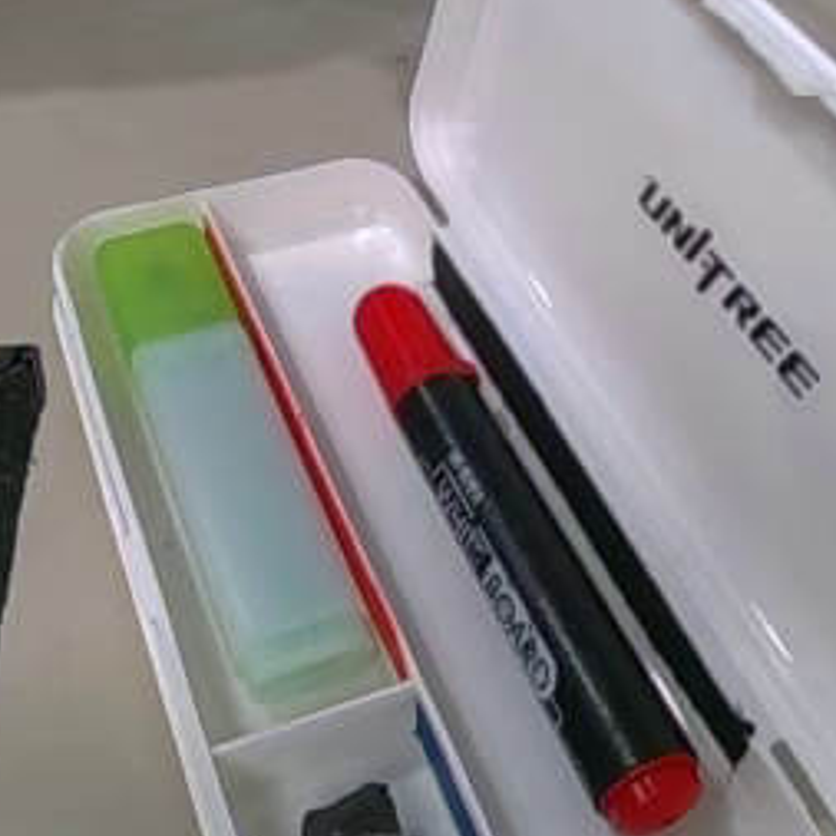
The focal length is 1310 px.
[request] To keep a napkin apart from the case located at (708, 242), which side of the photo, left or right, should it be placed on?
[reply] left
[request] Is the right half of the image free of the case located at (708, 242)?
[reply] no
